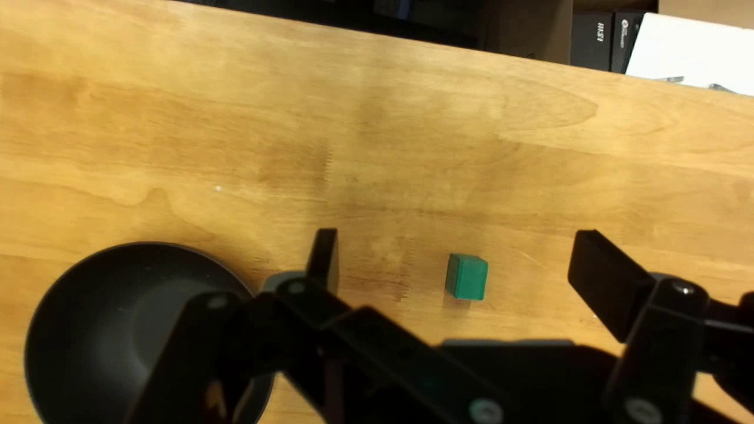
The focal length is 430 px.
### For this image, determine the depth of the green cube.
Around 0.352m

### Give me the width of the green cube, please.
Around 0.036m

